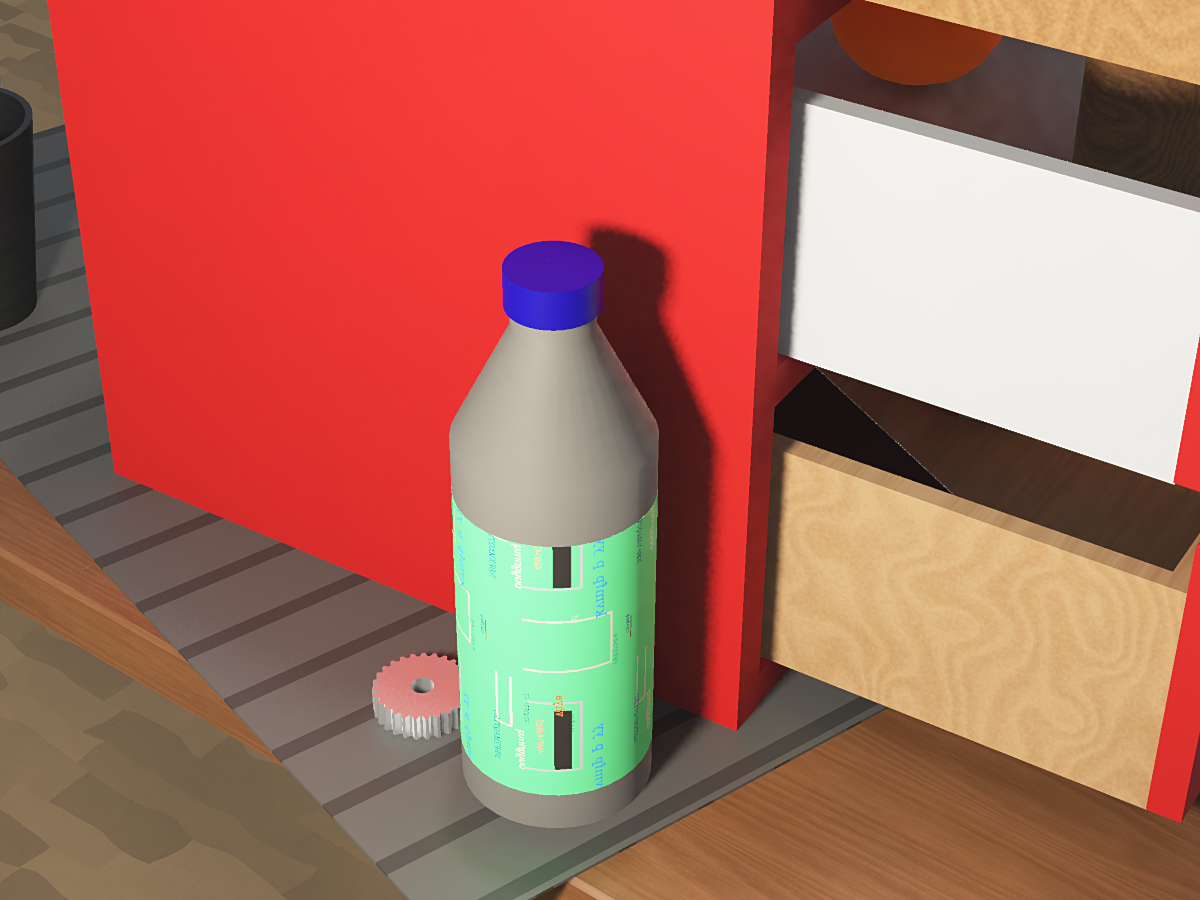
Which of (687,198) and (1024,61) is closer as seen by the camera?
(687,198)

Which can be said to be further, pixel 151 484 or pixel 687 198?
pixel 151 484

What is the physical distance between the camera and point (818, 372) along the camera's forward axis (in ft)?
3.121

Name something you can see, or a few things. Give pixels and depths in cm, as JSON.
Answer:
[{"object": "bottle", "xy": [555, 555], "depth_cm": 70.7}]

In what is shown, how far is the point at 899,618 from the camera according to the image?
77.8 centimetres

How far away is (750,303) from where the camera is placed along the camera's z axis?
0.714m

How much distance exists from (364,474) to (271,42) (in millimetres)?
167

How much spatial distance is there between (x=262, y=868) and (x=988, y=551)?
1.393 meters

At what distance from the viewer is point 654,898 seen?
74.9 centimetres

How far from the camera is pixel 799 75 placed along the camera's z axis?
2.973 feet

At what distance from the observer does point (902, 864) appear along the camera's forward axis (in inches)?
30.01

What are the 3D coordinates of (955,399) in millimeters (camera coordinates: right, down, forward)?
(110, -16, 720)

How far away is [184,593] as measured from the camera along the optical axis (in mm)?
874

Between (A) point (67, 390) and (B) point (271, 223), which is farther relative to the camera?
(A) point (67, 390)

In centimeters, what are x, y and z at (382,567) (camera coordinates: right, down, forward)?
(-8.1, 4.4, 87.4)

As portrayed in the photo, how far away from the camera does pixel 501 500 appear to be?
2.297 feet

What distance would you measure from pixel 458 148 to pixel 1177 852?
0.329 metres

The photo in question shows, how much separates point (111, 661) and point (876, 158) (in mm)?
367
